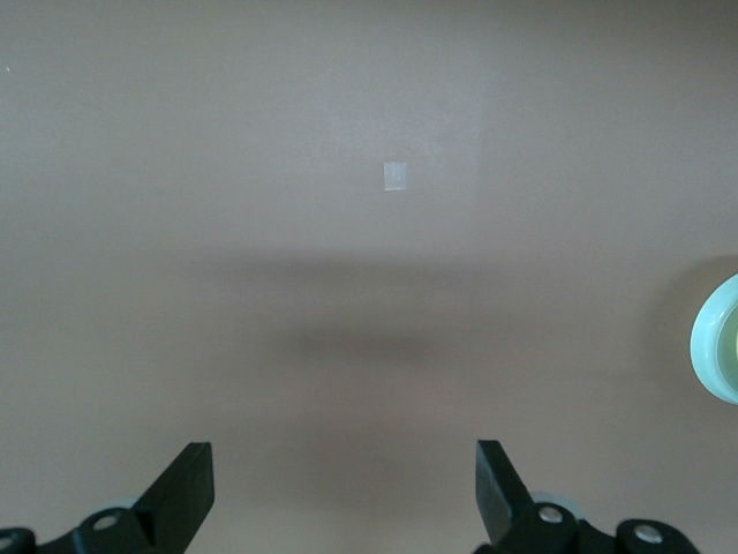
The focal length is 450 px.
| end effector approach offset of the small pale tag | 34.6 cm |
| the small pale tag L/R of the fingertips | Right |
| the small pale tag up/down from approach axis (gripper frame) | 15.0 cm up |
